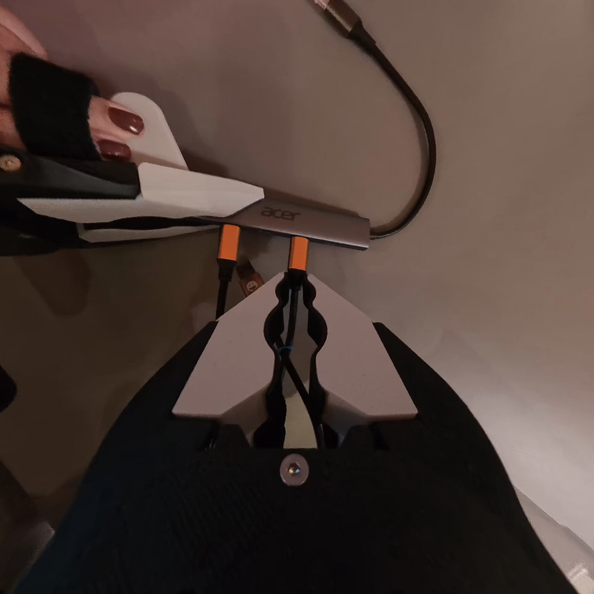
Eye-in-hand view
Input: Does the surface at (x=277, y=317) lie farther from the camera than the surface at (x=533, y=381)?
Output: no
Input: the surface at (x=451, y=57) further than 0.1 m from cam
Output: yes
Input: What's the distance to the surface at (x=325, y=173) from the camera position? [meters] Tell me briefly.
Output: I'd say 0.171 m.
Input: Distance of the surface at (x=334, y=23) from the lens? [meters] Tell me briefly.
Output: I'd say 0.161 m.
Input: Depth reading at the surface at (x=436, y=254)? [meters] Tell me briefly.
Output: About 0.178 m.
